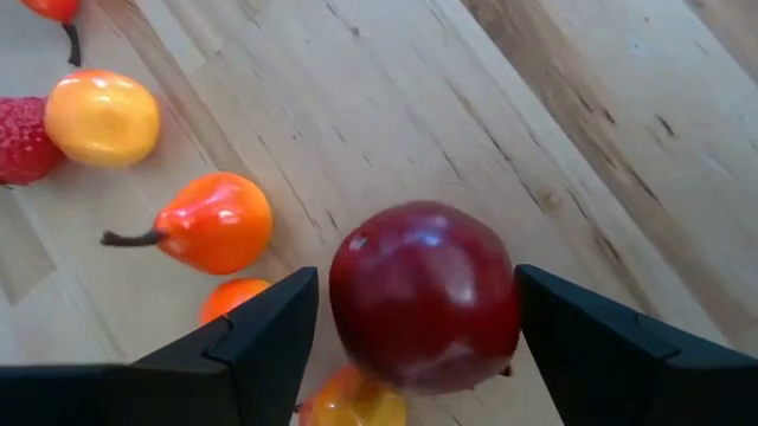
If a waterline drawn on the image rose steadily from its bottom edge, which of the strawberry at (30, 154) or the dark red apple would it reach last?
the strawberry
Put a dot at the midpoint of the strawberry at (30, 154) and the orange fruit at (238, 290): is the strawberry at (30, 154) to the dot's right or left?
left
If the gripper sweeps from the far left of the camera view to the far right, does it pass the strawberry at (30, 154) after or before passing its current position?
before
On a slide of this picture viewed from its reverse side, which way from the orange fruit at (238, 290) is the dark red apple, left or right?
left
If a sonar at the camera pinged, whose echo would come back last, the dark red apple or the orange fruit at (238, 290)?
the orange fruit
In a camera frame with z pointing forward, is the z-offset from the strawberry at (30, 154) to the dark red apple positive or negative?
negative
